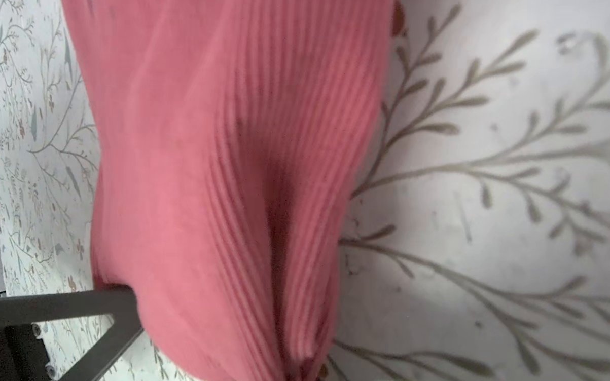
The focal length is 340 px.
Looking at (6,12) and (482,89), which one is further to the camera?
(6,12)

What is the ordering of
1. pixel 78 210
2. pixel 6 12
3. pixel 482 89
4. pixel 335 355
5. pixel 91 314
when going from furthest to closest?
1. pixel 6 12
2. pixel 78 210
3. pixel 91 314
4. pixel 335 355
5. pixel 482 89

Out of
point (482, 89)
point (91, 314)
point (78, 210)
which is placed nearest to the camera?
point (482, 89)

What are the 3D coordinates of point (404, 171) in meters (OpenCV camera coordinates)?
(0.022, -0.004, 0.078)

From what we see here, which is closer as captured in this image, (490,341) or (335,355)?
(490,341)

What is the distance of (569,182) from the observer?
0.059m

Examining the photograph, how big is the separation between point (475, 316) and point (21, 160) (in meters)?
0.419

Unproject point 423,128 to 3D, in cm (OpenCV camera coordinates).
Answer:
(2.5, -1.2, 7.4)

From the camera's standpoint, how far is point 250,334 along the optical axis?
0.251 feet

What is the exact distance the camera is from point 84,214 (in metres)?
0.224

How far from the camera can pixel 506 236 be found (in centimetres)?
6.6

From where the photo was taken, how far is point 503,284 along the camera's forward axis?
0.067m

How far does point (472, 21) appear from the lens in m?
0.066

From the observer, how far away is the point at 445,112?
71 millimetres

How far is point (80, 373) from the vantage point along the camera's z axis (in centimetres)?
13.8

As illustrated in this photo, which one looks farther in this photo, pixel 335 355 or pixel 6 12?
pixel 6 12

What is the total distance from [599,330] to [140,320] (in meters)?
0.154

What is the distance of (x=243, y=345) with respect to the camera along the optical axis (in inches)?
3.04

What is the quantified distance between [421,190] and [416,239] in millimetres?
10

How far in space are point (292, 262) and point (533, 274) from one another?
4.7 cm

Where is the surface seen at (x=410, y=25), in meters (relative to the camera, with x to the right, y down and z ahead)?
(0.022, -0.032, 0.074)

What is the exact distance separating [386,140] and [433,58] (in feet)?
0.061

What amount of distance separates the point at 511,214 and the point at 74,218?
270 millimetres
